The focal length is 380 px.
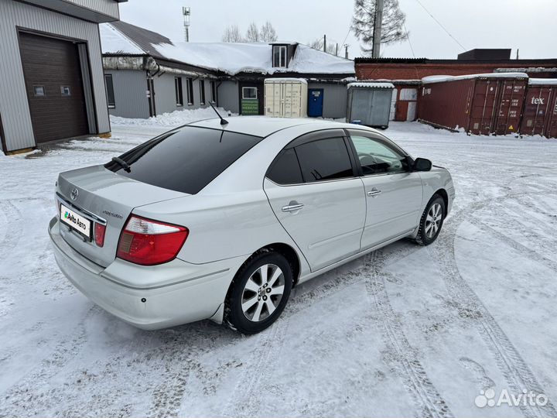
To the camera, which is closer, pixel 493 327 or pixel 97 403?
pixel 97 403

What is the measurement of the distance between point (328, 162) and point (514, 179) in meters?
7.75

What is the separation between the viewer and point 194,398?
2305 millimetres

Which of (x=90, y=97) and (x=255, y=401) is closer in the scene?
(x=255, y=401)

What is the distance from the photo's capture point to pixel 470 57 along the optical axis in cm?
3133

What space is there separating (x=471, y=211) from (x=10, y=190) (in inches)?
318

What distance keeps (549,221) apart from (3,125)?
12.0 m

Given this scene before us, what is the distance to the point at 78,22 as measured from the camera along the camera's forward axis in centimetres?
1202

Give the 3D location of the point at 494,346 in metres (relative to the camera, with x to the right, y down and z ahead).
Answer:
(1.64, 1.04, 2.86)

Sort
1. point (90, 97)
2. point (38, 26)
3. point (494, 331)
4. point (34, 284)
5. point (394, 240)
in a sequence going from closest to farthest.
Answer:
point (494, 331), point (34, 284), point (394, 240), point (38, 26), point (90, 97)

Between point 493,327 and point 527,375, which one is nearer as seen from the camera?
point 527,375

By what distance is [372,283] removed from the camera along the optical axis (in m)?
3.80

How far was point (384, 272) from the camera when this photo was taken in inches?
159

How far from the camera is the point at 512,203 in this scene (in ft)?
22.5

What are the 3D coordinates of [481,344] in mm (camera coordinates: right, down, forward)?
(1546, 1034, 2873)

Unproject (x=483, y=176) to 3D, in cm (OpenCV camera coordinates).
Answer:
(508, -79, 933)

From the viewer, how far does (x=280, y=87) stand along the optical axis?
2233cm

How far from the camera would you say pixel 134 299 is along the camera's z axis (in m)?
2.26

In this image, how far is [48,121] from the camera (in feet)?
38.0

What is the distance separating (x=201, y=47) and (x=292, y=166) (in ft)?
103

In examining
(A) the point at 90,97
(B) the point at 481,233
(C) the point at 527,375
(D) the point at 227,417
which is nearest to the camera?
(D) the point at 227,417

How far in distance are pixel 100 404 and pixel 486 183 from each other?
8.73m

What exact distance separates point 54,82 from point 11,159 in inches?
136
